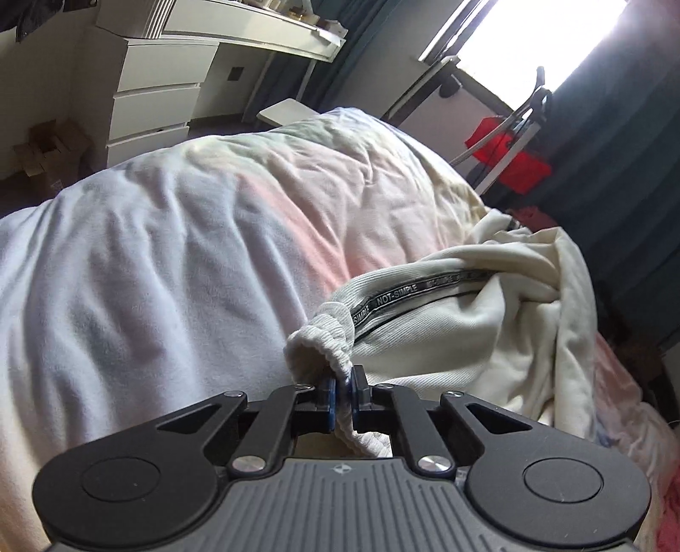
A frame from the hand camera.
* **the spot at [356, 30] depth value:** 1271 millimetres.
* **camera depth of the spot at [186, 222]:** 193 millimetres.
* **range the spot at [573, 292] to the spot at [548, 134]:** 1343 millimetres.
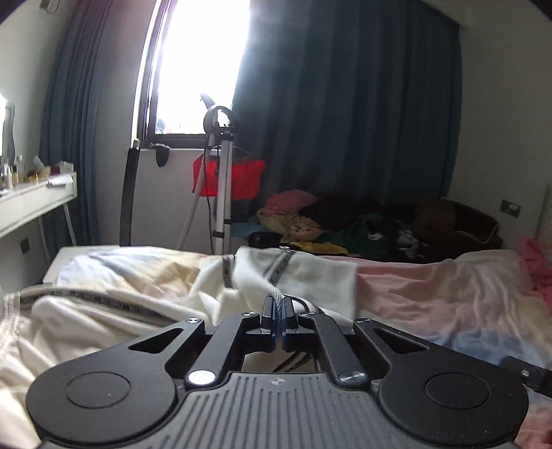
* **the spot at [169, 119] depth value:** 1522 millimetres.
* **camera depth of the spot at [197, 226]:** 1500 millimetres.
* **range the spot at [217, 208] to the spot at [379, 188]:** 1159 millimetres.
